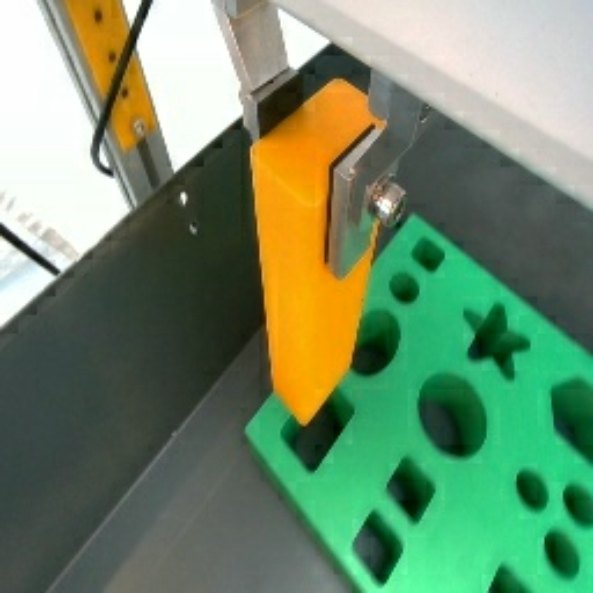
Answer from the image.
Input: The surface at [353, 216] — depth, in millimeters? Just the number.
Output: 123
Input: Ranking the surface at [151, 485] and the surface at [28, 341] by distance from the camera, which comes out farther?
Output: surface at [151, 485]
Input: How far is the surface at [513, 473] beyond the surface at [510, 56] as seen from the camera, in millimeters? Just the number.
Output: 194
